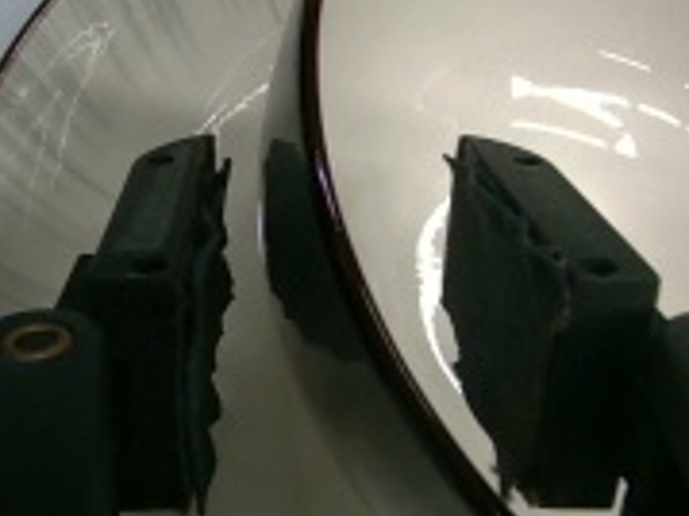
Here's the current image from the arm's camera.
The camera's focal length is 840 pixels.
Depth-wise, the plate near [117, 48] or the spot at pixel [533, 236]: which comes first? the spot at pixel [533, 236]
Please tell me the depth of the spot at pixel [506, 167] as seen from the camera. 3.7 inches
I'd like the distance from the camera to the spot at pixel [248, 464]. 5.2 inches
